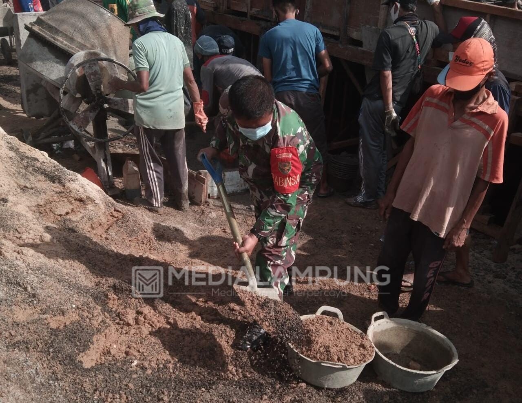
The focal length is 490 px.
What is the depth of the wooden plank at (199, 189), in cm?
532.8
